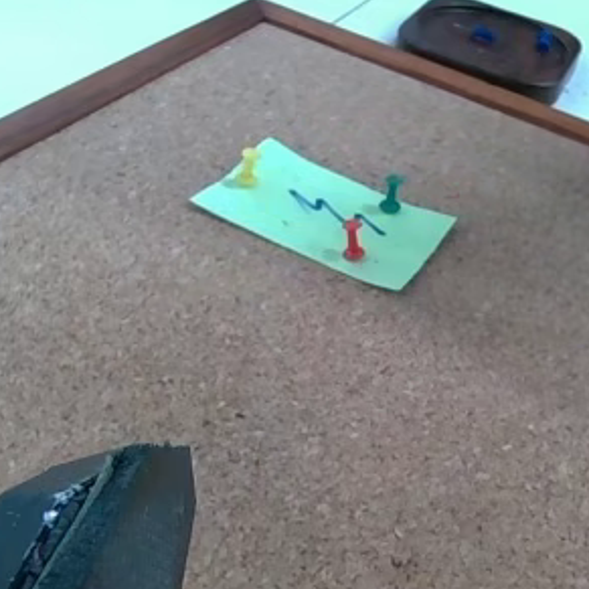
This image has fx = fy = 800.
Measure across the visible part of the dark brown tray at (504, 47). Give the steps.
Physical size: about 9.1 cm
Opposite edges: (413, 13), (570, 73)
Size in pixels = sqrt((570 - 413)^2 + (73 - 13)^2) = 168 px
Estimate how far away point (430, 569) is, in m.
0.189
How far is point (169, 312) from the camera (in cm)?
23.6
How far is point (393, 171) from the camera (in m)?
0.312
